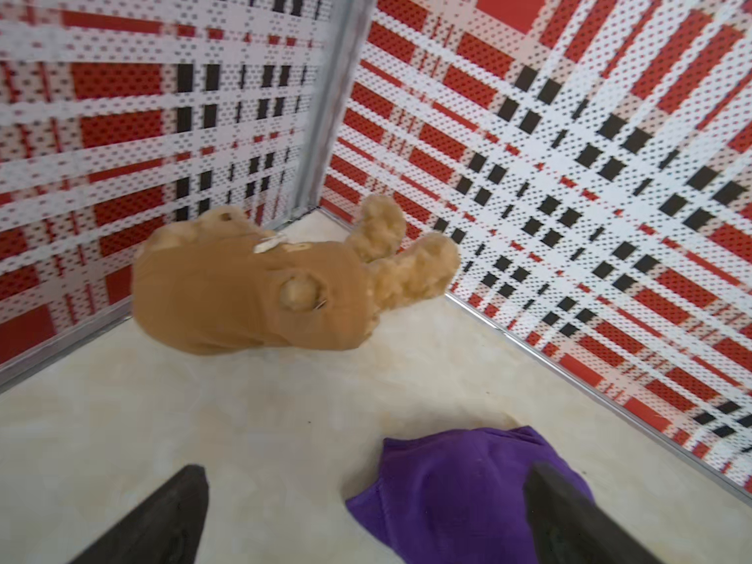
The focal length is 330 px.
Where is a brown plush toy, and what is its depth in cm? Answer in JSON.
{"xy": [254, 287], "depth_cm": 26.5}
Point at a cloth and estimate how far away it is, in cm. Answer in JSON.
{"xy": [449, 503], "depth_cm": 25.0}
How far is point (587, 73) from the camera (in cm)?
36.7
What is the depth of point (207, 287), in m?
0.262
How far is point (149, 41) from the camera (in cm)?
25.4
